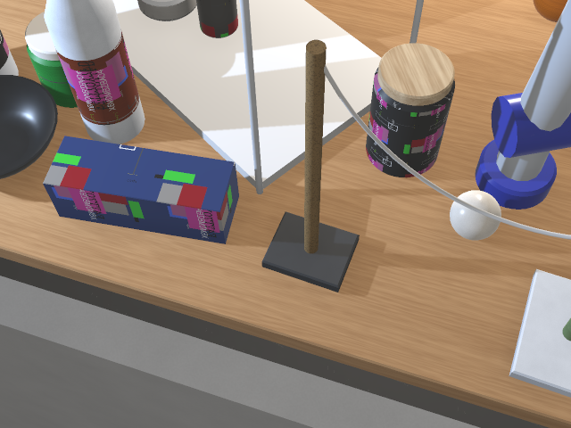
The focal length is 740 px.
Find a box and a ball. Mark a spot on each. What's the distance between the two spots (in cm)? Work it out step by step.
Box: pixel (144, 189), depth: about 82.0 cm
Ball: pixel (472, 220), depth: about 81.8 cm
Difference in the image plane: about 36.2 cm
Depth difference = 82.0 - 81.8 = 0.2 cm
Distance = sqrt(difference in the image plane^2 + depth difference^2) = sqrt(36.2^2 + 0.2^2) = 36.2 cm
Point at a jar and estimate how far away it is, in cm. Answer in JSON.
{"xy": [409, 108], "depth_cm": 79.9}
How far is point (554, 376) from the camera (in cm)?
75.4
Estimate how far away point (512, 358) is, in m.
0.78
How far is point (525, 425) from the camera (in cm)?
145.1
